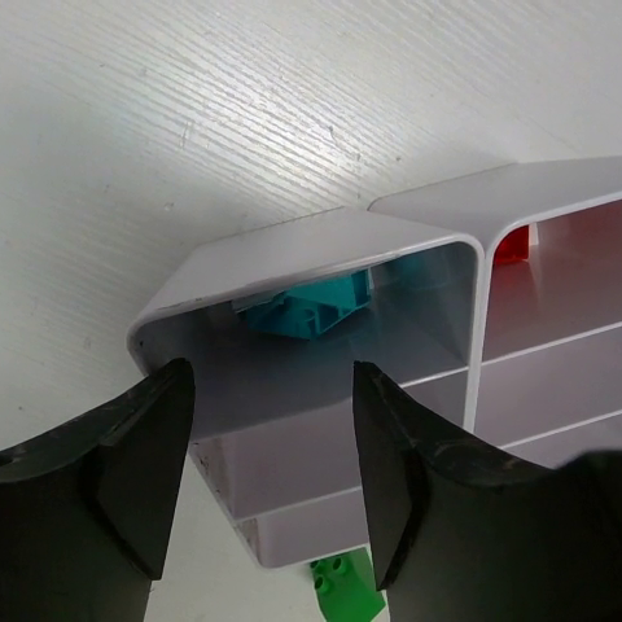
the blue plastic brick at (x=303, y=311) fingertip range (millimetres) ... 51
